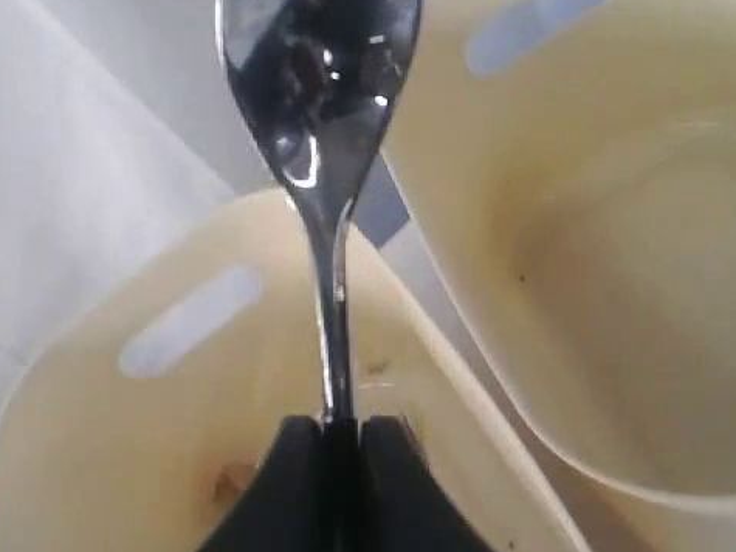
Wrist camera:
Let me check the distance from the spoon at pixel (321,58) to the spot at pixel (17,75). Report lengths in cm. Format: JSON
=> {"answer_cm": 33.3}
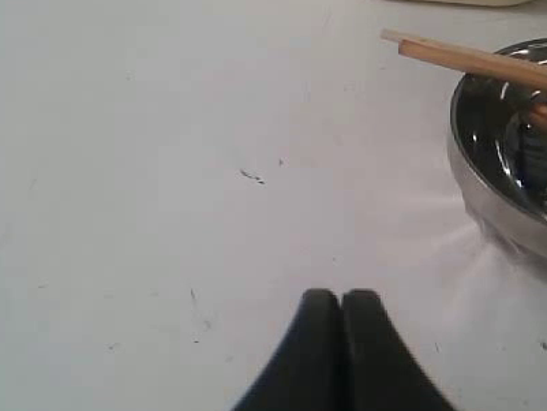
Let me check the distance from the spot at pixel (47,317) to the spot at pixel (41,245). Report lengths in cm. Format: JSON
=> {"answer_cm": 4.0}
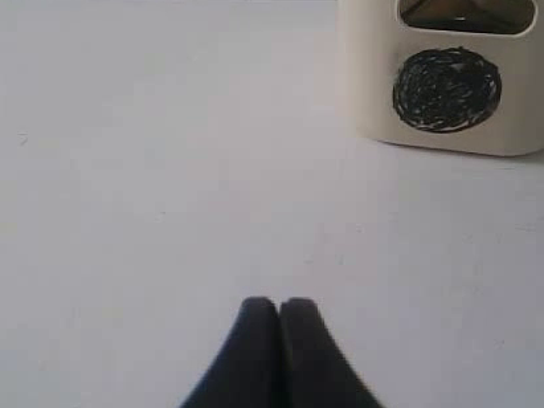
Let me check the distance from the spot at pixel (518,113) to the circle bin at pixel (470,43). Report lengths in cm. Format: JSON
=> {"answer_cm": 6.0}
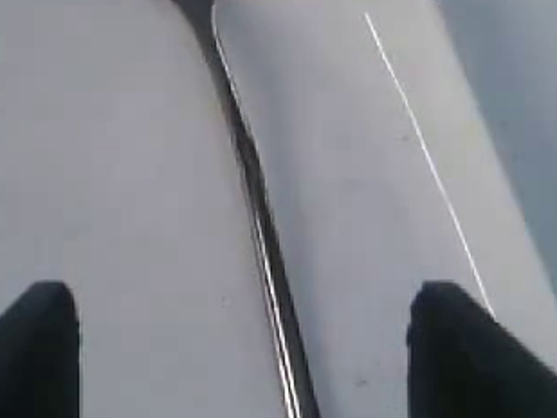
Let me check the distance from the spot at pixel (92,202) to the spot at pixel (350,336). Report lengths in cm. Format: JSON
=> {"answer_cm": 7.9}
